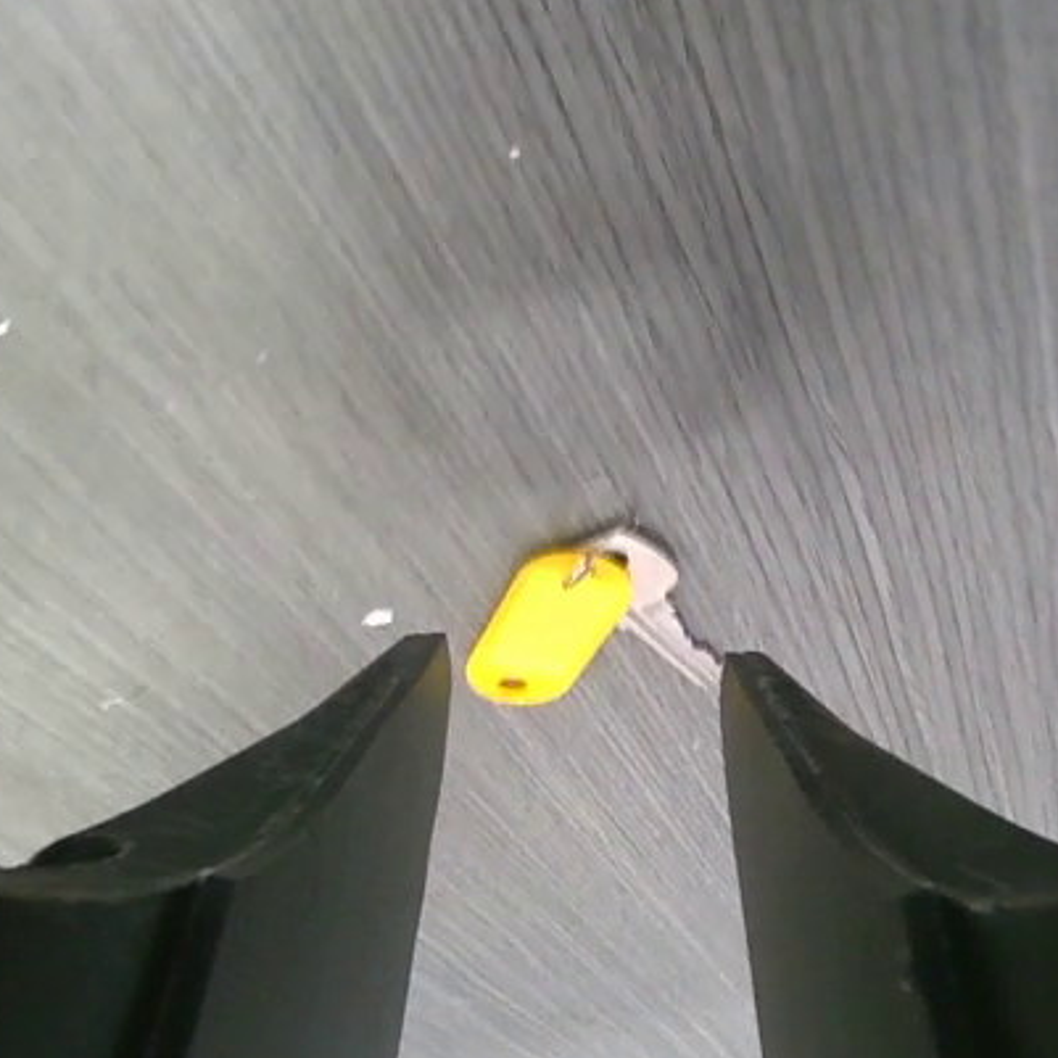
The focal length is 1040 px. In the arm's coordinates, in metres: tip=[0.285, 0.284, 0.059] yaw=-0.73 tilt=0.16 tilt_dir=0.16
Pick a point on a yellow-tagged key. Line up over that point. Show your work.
Yellow-tagged key: pixel (552, 629)
Spot straight below the gripper: (560, 493)
Error right in the picture ≈ -0.002 m
Error up in the picture ≈ -0.030 m
Picture right, in the arm's axes = (cos(yaw), sin(yaw)) = (cos(-0.73), sin(-0.73)) = (0.745, -0.667)
Picture up, in the arm's axes = (-sin(yaw), cos(yaw)) = (0.667, 0.745)
Move = error right × picture right + error up × picture up = -0.002 × (0.745, -0.667) + (-0.030) × (0.667, 0.745) = (-0.021, -0.021) m
Goal = tip + move = (0.285, 0.284) + (-0.021, -0.021) = (0.264, 0.263) m
Distance to move = √((-0.021)² + (-0.021)²) = 0.030 m
Already lined up (within 0.02 m)? 0.030 ≥ 0.02, so no
